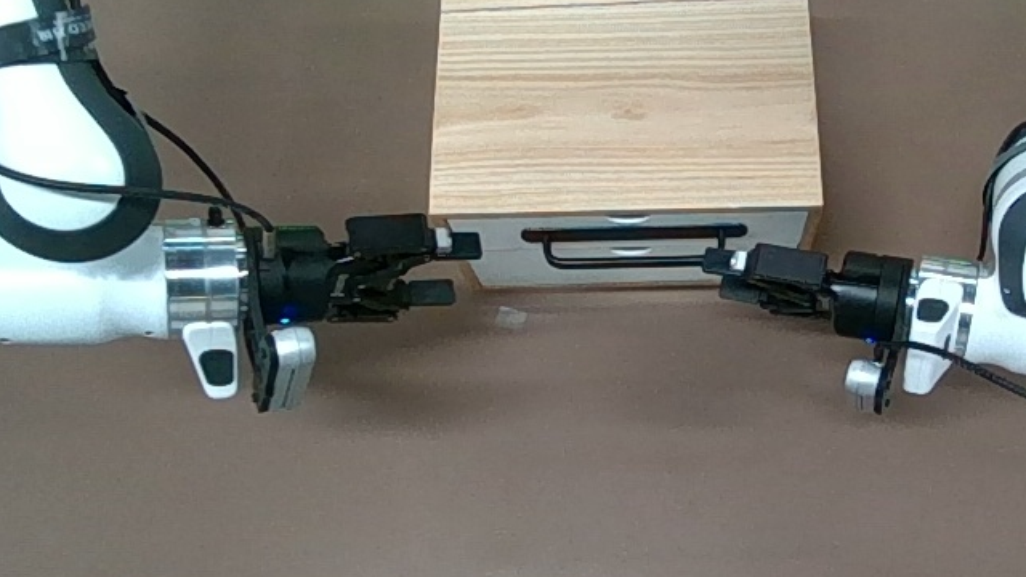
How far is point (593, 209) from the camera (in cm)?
92.6
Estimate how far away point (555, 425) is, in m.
1.077
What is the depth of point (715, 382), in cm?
108.9
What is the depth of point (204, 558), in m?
1.029
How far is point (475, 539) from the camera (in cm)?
103.7
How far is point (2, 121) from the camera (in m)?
0.586
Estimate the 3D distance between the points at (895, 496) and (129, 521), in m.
0.767
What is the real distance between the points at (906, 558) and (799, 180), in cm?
39.4
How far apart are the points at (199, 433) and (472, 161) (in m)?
0.426
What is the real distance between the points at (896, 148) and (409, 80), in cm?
56.3
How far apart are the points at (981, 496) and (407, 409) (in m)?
0.590
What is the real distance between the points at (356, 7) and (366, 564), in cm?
64.5
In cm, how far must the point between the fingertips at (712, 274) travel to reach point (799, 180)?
11.4
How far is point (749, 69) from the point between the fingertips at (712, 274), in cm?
19.7
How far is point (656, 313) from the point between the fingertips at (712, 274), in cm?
20.0
